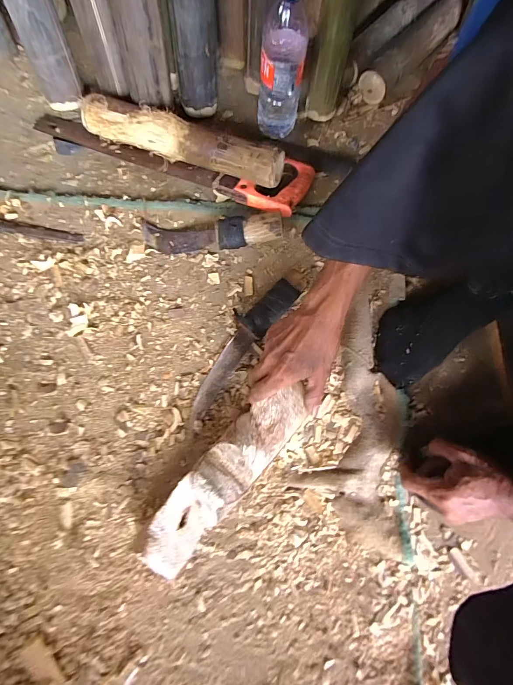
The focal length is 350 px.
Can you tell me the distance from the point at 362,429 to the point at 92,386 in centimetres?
41.5

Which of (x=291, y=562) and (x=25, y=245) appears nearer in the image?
(x=291, y=562)

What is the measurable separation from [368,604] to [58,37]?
0.95 meters

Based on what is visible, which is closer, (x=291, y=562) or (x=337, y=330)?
(x=337, y=330)

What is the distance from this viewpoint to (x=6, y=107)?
0.66 metres

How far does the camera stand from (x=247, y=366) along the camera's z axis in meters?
0.55

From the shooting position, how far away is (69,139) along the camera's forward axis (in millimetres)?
624

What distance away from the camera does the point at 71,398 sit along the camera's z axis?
53.2 centimetres

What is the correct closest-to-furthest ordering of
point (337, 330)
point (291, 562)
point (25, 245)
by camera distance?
point (337, 330), point (291, 562), point (25, 245)

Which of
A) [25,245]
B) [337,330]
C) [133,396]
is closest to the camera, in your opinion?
[337,330]

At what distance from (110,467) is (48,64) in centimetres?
64.9

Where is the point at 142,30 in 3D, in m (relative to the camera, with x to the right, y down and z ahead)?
(-0.169, -0.461, 0.518)

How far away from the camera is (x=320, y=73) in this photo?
586 mm

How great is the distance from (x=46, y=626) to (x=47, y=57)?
0.84 metres

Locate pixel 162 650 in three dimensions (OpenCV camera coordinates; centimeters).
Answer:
(-12.1, 39.7, 45.1)

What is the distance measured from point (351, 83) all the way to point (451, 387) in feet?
1.91

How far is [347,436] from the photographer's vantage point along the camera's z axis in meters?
0.52

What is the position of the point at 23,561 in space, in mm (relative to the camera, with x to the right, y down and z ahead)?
(-314, 296, 472)

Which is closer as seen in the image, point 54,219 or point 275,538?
point 275,538

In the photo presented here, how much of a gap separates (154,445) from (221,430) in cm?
10.2

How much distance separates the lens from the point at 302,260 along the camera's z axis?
593 millimetres

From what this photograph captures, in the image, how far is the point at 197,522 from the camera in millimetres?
477

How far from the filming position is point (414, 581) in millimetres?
471
